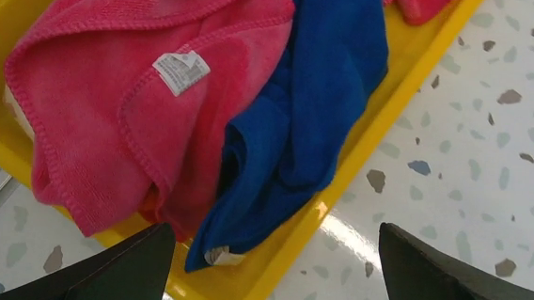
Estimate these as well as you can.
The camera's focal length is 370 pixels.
### check: width of the white care label at pixel (180, 71) < 10 millimeters? Format: JSON
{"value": false}

